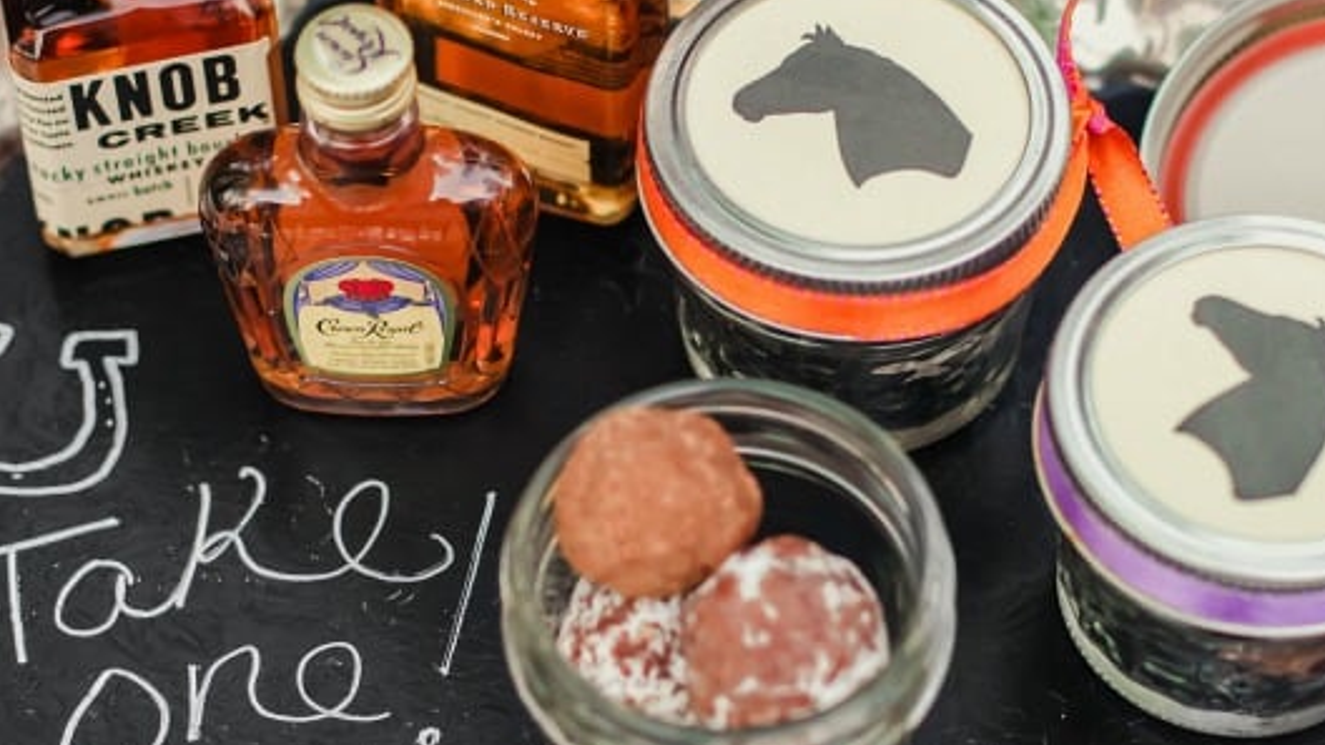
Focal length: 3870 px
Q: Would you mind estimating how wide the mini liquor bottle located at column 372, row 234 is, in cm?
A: About 5.4 centimeters, judging by the image.
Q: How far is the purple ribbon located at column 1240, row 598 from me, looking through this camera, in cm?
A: Roughly 60.5 centimeters from the viewpoint.
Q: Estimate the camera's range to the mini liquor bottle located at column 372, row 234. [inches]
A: I'd say 25.6 inches.
